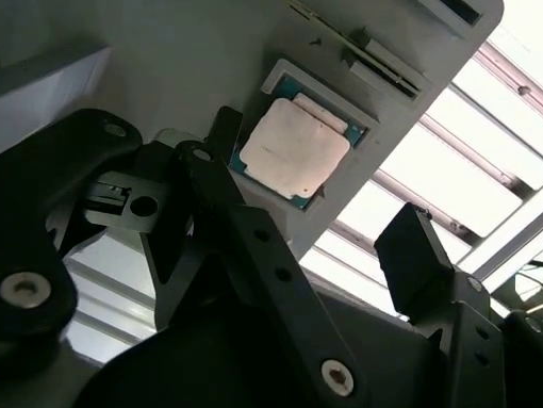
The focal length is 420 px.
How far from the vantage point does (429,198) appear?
234 millimetres

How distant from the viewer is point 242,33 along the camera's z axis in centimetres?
18.9

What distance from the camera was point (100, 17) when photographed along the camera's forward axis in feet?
0.62

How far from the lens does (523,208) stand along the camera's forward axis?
9.23 inches

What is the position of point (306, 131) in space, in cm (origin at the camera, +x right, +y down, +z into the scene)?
(1.6, -3.4, 19.6)

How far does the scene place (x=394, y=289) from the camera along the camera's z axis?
0.14 m

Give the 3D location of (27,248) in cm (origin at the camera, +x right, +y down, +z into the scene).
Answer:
(-3.8, 0.7, 6.7)

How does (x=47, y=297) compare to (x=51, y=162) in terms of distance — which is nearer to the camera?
(x=47, y=297)

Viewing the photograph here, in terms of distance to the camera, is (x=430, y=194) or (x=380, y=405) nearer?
(x=380, y=405)

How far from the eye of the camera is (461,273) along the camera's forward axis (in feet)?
0.41

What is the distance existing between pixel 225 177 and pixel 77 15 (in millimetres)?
134

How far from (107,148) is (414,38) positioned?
0.15 m

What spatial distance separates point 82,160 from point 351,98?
0.459 feet

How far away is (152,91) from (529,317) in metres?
0.18

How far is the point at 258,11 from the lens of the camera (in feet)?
0.60

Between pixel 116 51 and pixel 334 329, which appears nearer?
pixel 334 329

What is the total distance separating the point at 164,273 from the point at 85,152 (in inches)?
1.44

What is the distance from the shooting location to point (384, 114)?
7.99 inches

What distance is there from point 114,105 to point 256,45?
3.02 inches

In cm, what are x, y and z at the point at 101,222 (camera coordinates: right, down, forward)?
(-4.0, 0.4, 10.3)

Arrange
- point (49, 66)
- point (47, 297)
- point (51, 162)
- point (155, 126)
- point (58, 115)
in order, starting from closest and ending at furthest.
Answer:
point (47, 297) < point (51, 162) < point (49, 66) < point (58, 115) < point (155, 126)

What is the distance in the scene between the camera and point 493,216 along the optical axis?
0.24 metres

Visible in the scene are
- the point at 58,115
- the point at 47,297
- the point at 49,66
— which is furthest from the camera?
the point at 58,115
